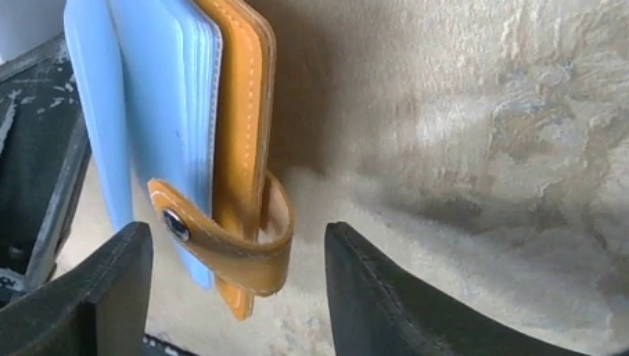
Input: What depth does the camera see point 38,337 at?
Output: about 2.9 in
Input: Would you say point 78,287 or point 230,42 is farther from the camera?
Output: point 230,42
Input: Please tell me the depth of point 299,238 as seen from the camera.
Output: about 7.5 in
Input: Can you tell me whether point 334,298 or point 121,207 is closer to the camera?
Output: point 334,298
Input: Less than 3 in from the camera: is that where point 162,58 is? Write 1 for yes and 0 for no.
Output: 0
